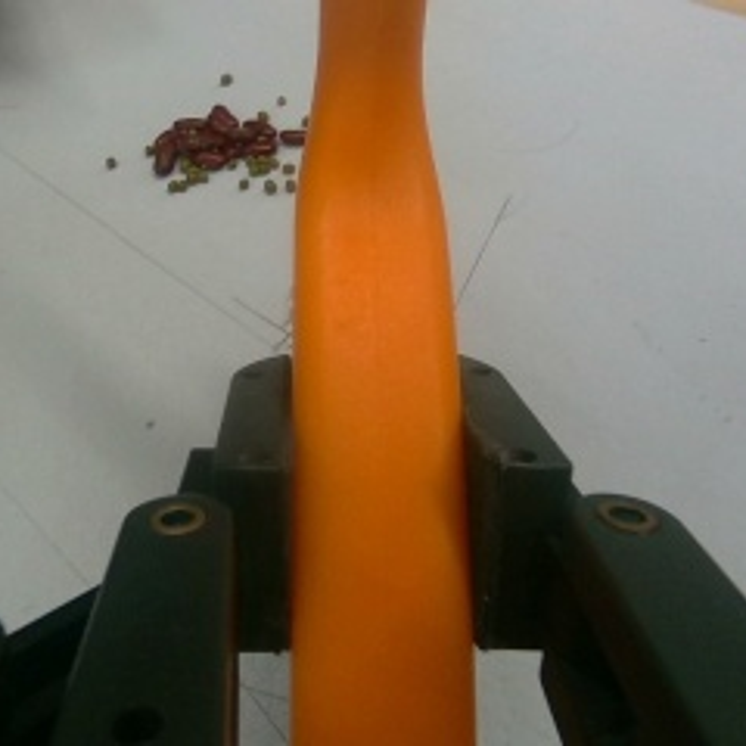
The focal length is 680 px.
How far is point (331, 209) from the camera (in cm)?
9.7
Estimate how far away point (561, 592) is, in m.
0.073
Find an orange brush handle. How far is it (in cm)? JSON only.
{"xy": [380, 570], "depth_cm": 7.9}
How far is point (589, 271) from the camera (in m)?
0.242
